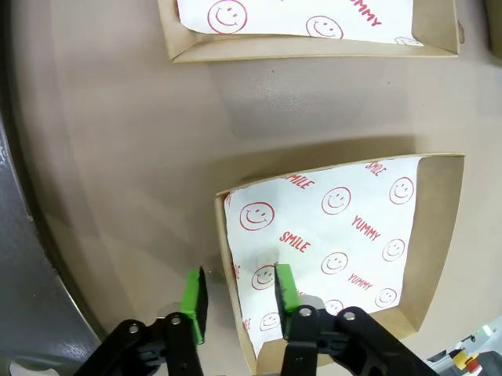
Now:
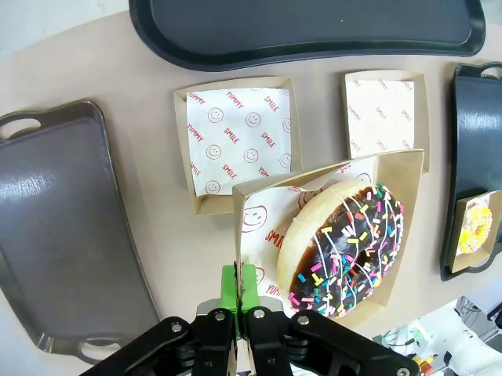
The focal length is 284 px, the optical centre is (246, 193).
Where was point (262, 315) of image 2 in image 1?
on the gripper
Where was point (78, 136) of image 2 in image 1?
out of view
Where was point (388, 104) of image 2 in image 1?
out of view
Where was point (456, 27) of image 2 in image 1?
out of view
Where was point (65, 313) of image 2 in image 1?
out of view
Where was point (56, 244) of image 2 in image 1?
out of view
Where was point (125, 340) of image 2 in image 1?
[64, 365]
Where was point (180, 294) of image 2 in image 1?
[149, 297]
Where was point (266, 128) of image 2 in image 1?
out of view
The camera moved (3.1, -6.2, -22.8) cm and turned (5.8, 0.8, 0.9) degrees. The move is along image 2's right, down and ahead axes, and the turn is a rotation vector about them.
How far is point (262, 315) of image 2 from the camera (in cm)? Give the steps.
In image 1: it moves with the camera, so can't triangulate
Estimated depth: about 9.9 cm
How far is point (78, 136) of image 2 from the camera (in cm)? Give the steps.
In image 1: out of view, so can't triangulate
Estimated depth: about 30.4 cm
